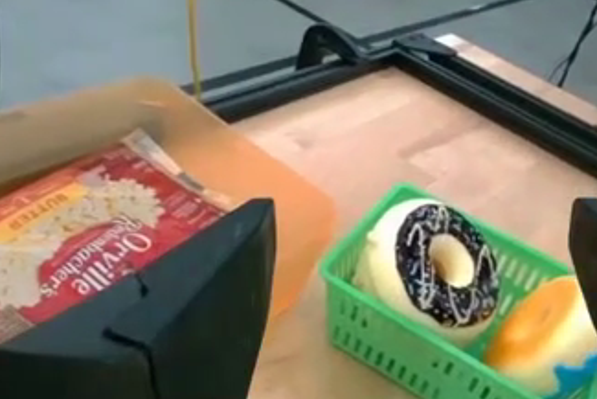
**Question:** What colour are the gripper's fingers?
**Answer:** Black.

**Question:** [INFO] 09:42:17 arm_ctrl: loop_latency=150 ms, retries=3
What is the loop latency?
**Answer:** The loop latency is 150 ms.

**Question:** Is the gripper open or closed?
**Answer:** The gripper is open.

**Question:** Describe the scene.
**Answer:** A robot gripper's black fingers are over a light wooden surface with a black frame along its far edge. On the left is an orange container with a red packet of Orville Redenbacher's butter popcorn. On the right is a green plastic basket holding two doughnut-like items, one with dark icing and white drizzle.

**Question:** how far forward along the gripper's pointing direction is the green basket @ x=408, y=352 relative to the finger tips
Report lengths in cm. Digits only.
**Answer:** 15.4

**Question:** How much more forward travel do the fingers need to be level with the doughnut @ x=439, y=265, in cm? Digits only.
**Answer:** 18.0

